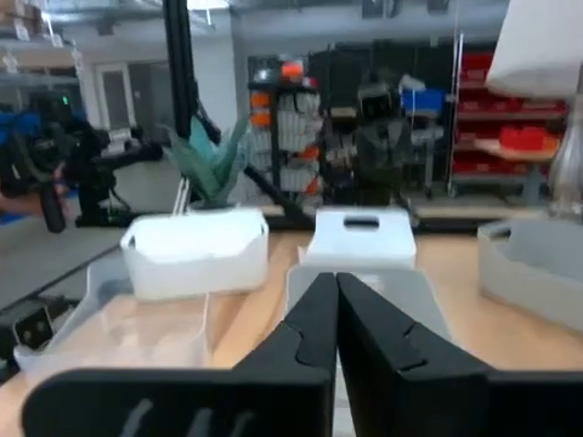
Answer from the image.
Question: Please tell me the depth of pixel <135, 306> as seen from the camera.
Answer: 0.51 m.

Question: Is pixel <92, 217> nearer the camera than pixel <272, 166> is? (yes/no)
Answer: Yes.

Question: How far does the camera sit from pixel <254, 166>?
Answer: 0.73 m.

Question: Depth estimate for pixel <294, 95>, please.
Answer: 2.59 m.

